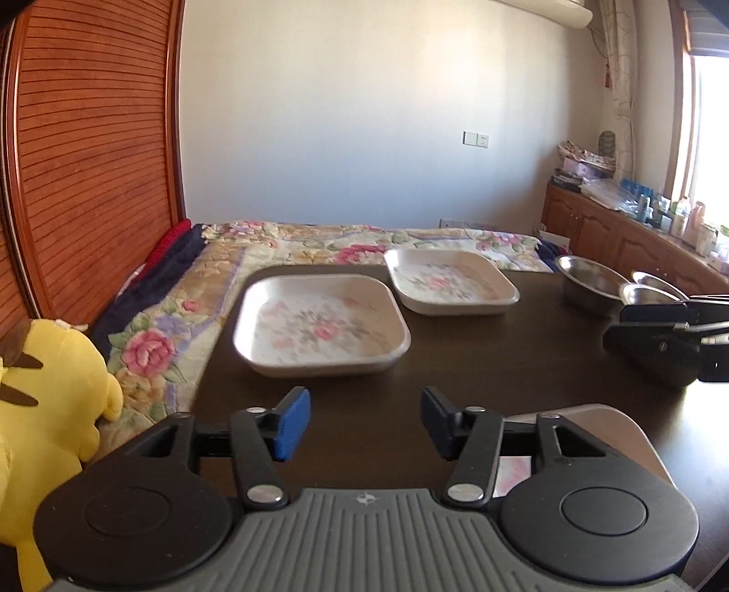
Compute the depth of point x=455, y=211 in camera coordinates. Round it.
2.12 meters
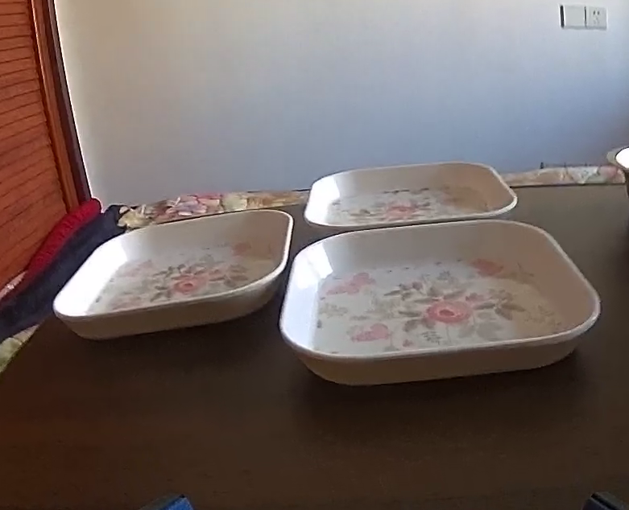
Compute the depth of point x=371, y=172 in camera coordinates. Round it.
0.53 meters
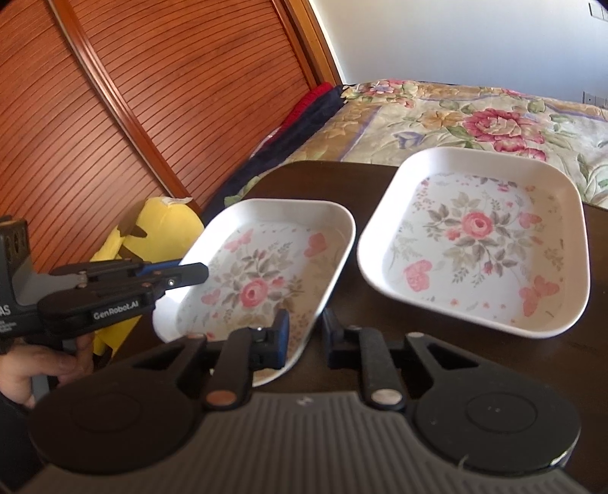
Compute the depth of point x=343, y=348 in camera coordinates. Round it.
0.09 meters
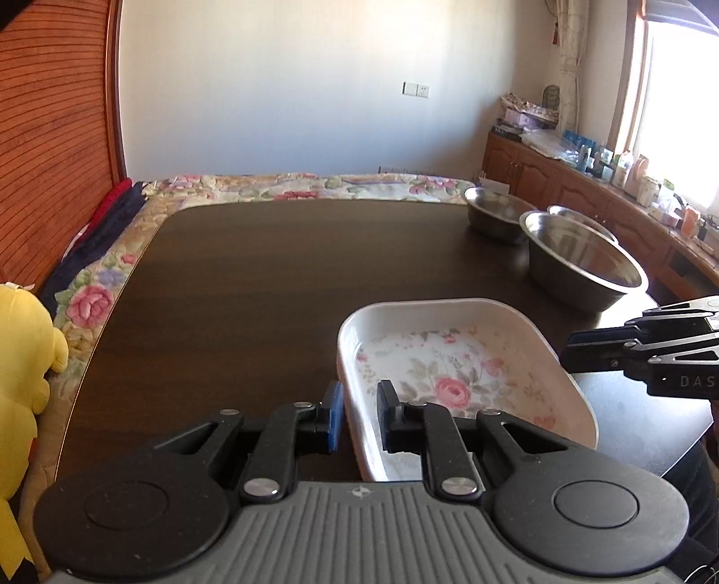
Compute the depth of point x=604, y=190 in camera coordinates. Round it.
1.19 meters
